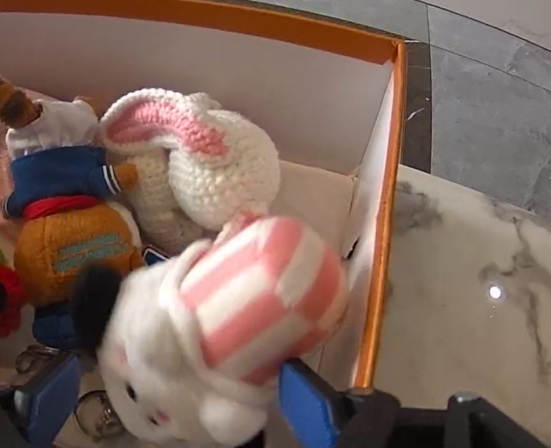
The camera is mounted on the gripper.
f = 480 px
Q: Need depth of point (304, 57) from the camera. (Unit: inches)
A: Somewhere near 9.5 inches.
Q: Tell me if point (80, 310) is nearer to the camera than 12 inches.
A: Yep.
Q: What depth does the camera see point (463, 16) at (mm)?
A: Close to 1174 millimetres.
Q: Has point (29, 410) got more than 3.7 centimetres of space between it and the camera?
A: Yep.
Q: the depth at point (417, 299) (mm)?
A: Roughly 280 millimetres from the viewpoint.
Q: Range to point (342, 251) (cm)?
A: The depth is 27.4 centimetres.
